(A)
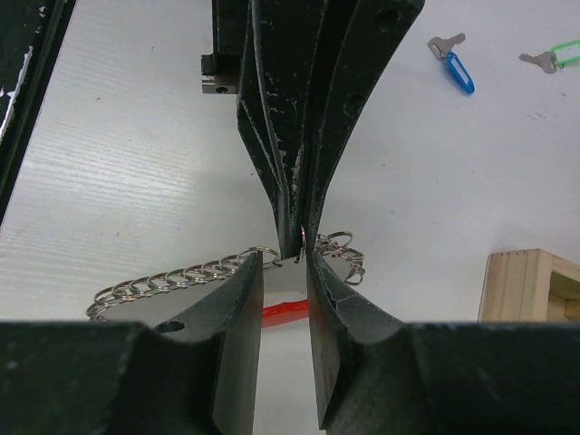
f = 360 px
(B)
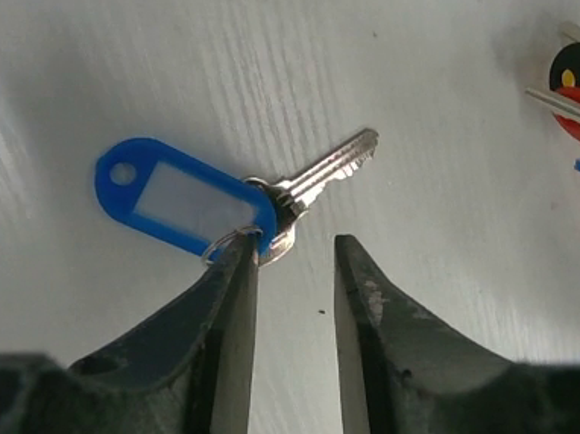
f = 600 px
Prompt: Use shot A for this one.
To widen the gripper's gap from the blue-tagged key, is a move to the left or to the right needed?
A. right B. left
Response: B.

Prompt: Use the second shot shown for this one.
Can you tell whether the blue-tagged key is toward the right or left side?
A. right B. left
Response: B.

